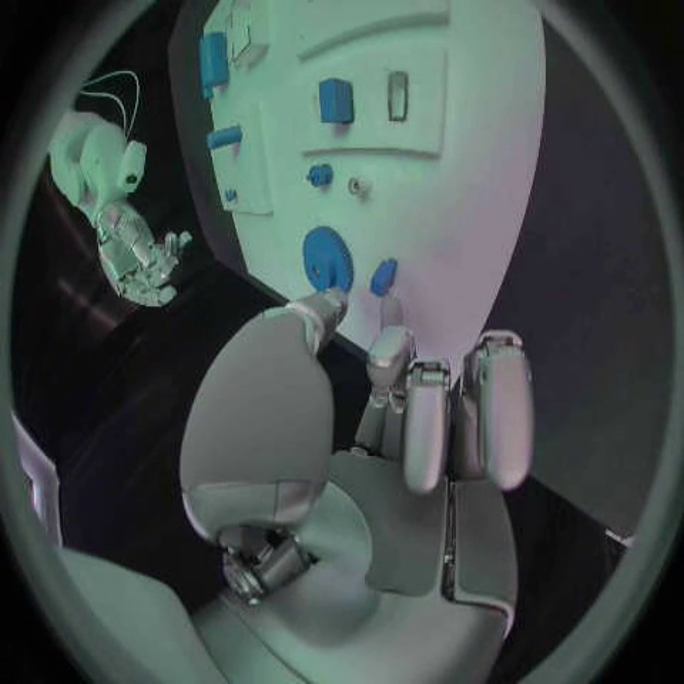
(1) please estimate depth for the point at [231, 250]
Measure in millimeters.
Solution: 379 millimeters.
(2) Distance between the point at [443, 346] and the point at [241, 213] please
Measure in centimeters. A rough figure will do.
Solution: 33 centimeters.
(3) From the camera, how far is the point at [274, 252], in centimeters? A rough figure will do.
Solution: 26 centimeters.
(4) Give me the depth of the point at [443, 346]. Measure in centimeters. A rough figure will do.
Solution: 16 centimeters.
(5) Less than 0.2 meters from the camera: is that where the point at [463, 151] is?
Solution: Yes.
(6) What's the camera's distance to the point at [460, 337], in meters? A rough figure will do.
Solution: 0.15 meters.
